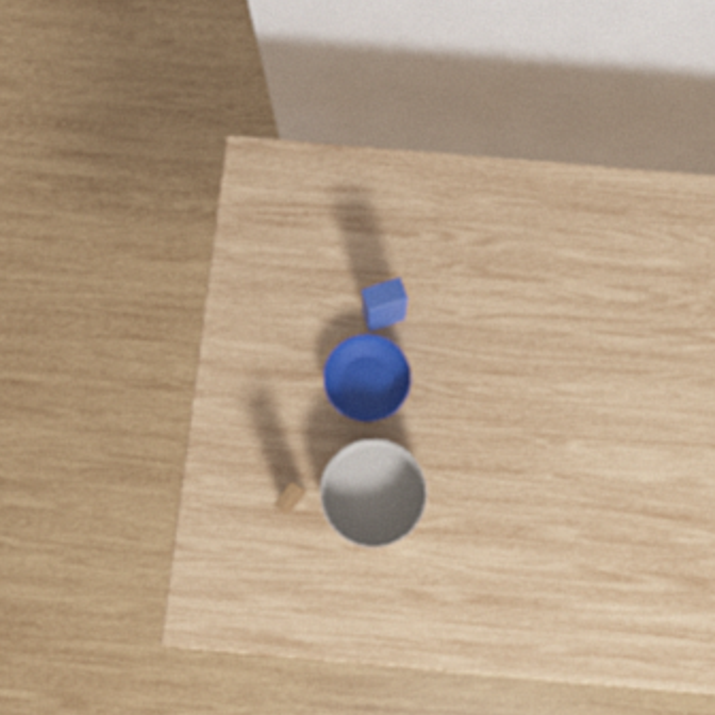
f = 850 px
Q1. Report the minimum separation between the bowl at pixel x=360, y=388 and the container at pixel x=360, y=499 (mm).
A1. 23

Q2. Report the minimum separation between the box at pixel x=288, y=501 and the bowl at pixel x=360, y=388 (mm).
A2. 89

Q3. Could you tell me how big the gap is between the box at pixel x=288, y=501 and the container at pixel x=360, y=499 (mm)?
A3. 18

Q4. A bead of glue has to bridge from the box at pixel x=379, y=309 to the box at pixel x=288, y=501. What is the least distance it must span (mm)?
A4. 190

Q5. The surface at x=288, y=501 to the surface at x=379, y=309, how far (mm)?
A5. 218

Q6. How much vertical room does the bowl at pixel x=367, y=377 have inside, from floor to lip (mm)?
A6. 22

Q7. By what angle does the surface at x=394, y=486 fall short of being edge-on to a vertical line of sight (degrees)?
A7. 90

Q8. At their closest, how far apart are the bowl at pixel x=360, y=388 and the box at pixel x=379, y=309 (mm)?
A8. 9

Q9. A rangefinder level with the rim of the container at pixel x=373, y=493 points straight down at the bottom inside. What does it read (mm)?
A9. 48

